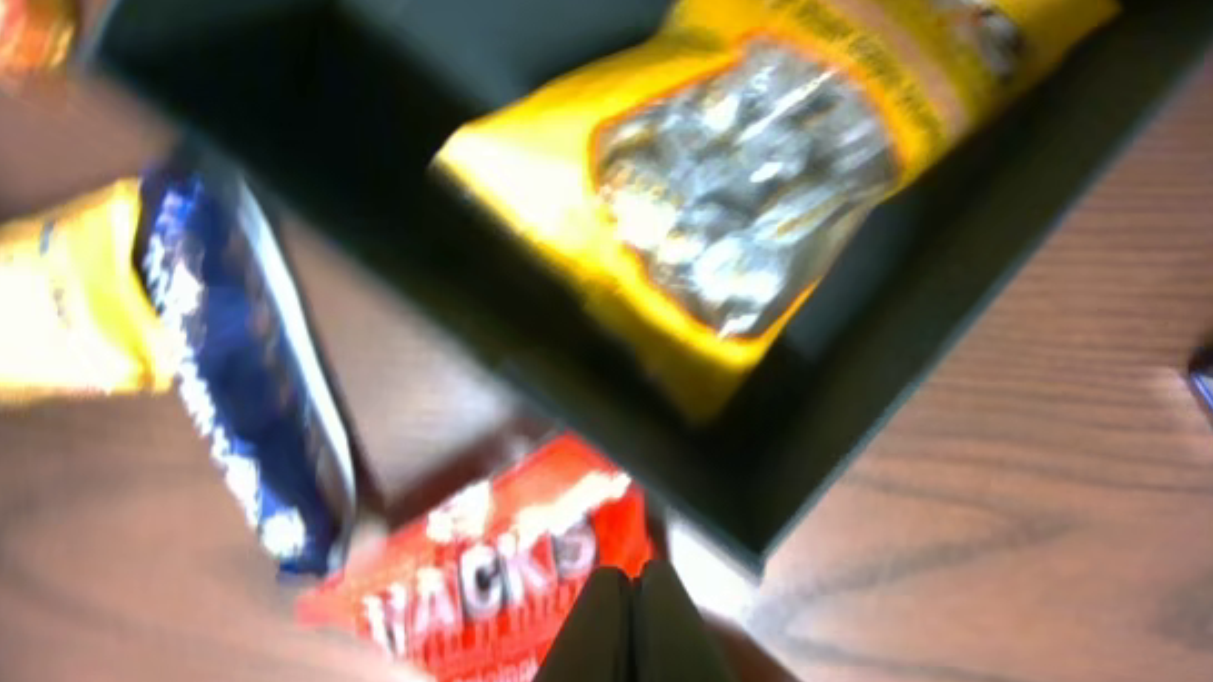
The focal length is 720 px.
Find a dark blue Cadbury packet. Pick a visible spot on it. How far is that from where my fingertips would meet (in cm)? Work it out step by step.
Where the fingertips would meet: at (627, 617), depth ≈ 9.5 cm
Dark blue Cadbury packet: at (252, 385), depth ≈ 23.9 cm
Forward = object depth - fingertip depth = 23.9 - 9.5 = 14.4 cm
Right of the fingertips ≈ -12.5 cm
Down from the fingertips ≈ -2.4 cm
Straight-line distance = sqrt(forward^2 + right^2 + down^2) = sqrt(14.4^2 + (-12.5)^2 + (-2.4)^2) = 19.2 cm
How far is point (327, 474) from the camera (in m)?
0.248
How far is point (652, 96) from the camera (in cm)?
18.6
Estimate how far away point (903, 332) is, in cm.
18.1
